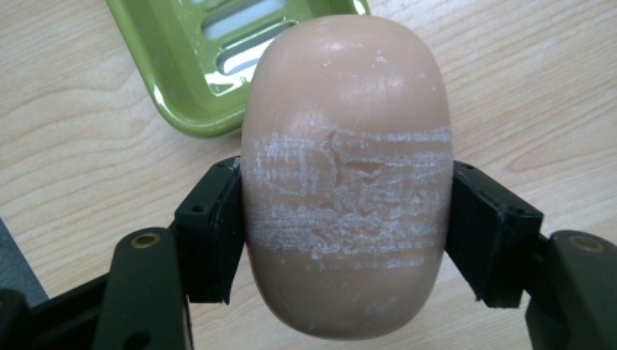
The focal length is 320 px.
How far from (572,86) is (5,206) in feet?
0.996

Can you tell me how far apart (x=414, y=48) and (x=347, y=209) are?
0.123 ft

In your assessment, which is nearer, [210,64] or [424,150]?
[424,150]

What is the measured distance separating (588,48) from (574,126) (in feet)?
0.121

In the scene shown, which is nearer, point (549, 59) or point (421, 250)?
point (421, 250)

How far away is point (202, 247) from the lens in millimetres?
64

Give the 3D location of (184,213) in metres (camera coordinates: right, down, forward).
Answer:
(-0.025, 0.008, 0.063)

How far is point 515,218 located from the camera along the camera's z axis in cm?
6.1

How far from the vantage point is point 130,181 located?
6.63 inches

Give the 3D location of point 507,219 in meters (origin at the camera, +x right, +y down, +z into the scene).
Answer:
(0.039, 0.009, 0.062)

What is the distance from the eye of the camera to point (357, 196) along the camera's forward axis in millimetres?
65

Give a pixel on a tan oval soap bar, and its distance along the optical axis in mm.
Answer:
(347, 175), 64 mm

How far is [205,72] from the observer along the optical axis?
151 mm

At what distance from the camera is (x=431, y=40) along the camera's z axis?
153 mm

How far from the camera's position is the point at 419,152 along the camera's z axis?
2.57 inches

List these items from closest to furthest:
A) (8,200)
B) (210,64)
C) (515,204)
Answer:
(515,204) → (210,64) → (8,200)

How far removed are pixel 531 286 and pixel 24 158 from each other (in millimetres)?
226

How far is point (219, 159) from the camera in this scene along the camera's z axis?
0.542ft

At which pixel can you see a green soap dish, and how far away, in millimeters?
(197, 60), 150 millimeters
